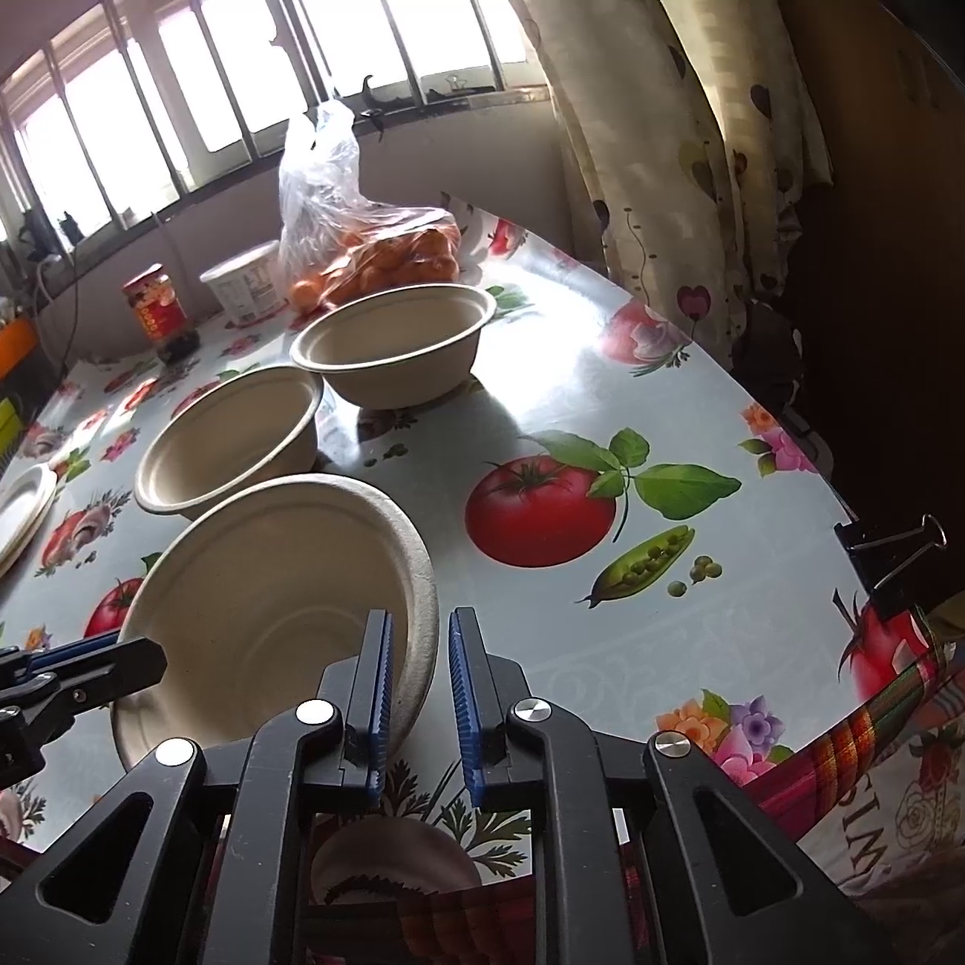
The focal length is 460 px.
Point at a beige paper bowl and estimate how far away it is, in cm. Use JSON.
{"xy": [384, 329], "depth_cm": 31.9}
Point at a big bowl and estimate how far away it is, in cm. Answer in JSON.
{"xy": [252, 430], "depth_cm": 29.7}
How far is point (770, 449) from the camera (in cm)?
17.8
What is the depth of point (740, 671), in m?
0.12
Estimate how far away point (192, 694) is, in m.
0.15
